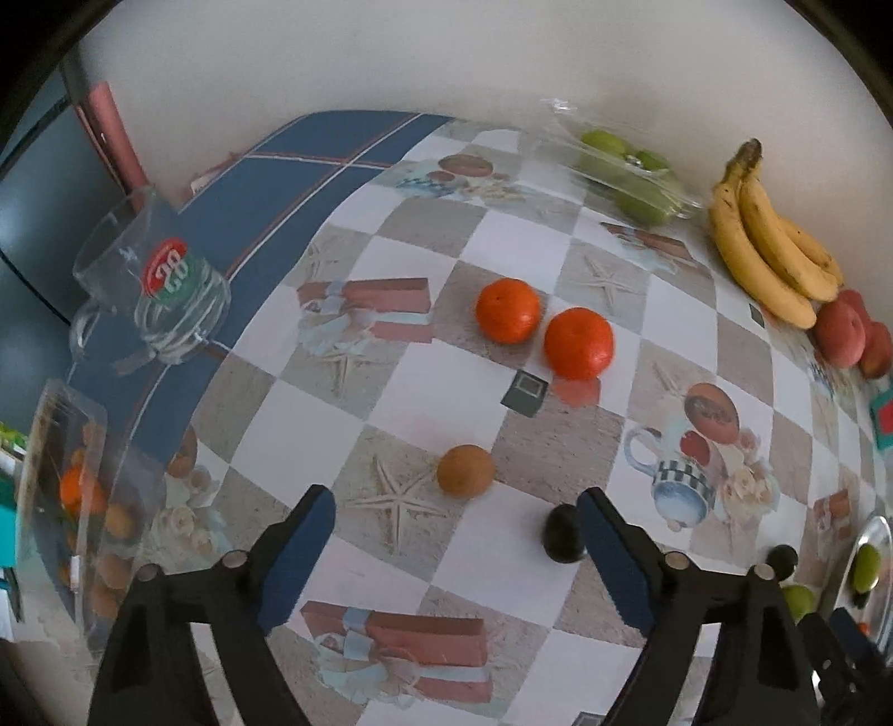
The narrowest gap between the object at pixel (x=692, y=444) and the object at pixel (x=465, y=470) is 0.121 metres.
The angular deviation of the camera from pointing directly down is 27°.
